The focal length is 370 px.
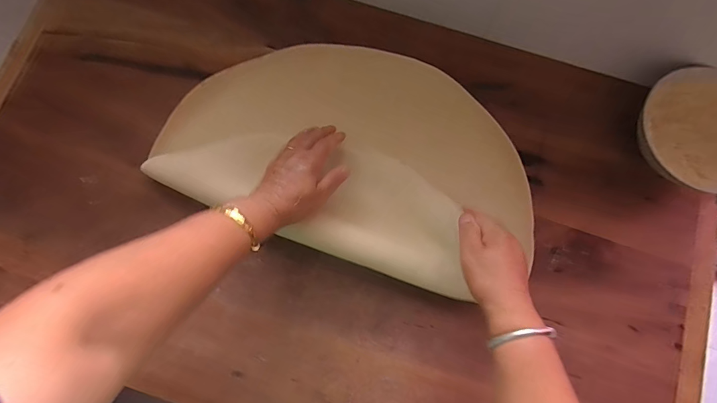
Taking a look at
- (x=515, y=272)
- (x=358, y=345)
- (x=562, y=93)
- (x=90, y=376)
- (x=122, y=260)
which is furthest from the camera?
(x=562, y=93)

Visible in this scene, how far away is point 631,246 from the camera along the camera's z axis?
0.487 metres

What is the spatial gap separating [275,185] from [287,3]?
12.70 inches

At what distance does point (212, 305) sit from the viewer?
45.5cm

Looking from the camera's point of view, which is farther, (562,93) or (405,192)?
(562,93)

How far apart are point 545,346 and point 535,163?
11.04 inches

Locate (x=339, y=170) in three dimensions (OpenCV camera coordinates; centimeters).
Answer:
(-2.2, -3.7, 43.5)

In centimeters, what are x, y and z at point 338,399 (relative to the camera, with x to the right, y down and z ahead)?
(-2.4, 24.0, 44.6)

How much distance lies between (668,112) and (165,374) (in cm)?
70.9

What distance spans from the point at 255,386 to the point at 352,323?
0.454 ft

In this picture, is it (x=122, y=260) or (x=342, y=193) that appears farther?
(x=342, y=193)

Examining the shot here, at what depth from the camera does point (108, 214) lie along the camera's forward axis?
47.9 centimetres

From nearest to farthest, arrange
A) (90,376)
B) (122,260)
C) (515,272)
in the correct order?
(90,376) < (122,260) < (515,272)

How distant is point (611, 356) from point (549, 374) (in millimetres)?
248

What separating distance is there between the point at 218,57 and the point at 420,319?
467 millimetres

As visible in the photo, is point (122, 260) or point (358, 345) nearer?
point (122, 260)

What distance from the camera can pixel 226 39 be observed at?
54.7cm

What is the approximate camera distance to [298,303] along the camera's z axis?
46.4 centimetres

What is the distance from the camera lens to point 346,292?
46.8cm

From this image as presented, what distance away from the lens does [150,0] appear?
548 mm

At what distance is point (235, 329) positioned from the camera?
1.497 feet

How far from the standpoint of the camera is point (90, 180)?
48.5 centimetres

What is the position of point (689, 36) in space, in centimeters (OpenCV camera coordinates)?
(45.4, -22.6, 50.5)
